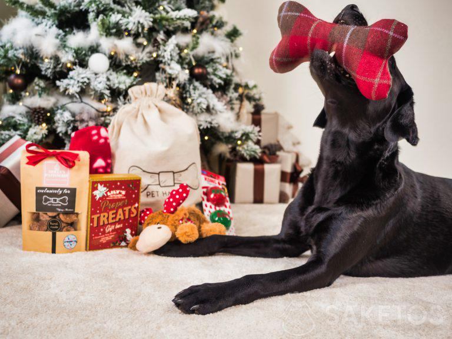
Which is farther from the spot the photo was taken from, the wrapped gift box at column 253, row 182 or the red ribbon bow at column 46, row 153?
wrapped gift box
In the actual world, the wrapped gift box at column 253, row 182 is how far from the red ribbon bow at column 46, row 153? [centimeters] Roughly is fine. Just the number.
100
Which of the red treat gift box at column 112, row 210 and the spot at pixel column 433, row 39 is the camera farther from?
spot at pixel column 433, row 39
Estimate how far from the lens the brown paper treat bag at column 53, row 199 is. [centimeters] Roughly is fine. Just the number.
129
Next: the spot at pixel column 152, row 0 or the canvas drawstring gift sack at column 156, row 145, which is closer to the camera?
canvas drawstring gift sack at column 156, row 145
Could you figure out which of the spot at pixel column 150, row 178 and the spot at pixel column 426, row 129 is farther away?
spot at pixel column 426, row 129
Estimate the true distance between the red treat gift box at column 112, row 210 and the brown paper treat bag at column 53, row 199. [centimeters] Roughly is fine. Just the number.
14
